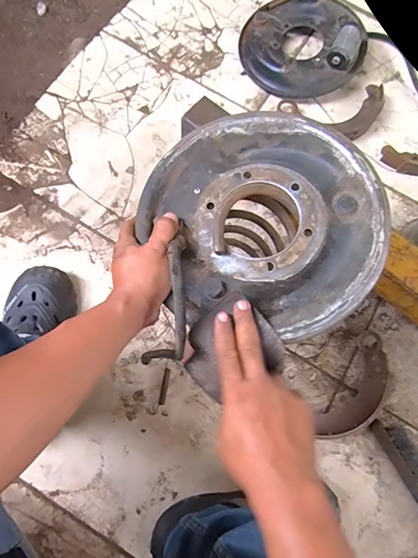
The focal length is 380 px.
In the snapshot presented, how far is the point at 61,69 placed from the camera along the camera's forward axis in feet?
2.617

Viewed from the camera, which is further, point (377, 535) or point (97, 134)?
point (97, 134)

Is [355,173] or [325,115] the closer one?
[355,173]

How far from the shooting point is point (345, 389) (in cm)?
66.9

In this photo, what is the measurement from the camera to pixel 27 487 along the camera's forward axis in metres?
0.601

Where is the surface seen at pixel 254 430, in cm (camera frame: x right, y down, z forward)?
(3.7, 12.5, 31.3)

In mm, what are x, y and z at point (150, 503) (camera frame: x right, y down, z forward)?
(-93, 356, 606)

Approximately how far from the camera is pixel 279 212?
18.81 inches

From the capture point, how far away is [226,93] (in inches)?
31.98

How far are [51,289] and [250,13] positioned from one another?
0.759m

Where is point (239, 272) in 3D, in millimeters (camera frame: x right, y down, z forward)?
(33, -7, 407)

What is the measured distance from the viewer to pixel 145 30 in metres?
0.836

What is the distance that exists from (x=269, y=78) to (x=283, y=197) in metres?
0.500

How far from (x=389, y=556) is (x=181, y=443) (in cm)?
37.3

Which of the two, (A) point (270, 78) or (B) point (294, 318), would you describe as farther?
(A) point (270, 78)

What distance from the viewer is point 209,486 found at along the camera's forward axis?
24.19 inches

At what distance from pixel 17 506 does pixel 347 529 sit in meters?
0.523

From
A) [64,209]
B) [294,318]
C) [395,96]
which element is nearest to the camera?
[294,318]

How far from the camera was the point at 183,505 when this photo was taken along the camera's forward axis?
0.587 meters

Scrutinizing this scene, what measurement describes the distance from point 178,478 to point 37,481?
0.222 m

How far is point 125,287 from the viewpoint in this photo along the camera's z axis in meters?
0.371

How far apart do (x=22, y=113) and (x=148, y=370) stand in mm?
586

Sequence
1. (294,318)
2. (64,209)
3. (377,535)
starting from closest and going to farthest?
1. (294,318)
2. (377,535)
3. (64,209)
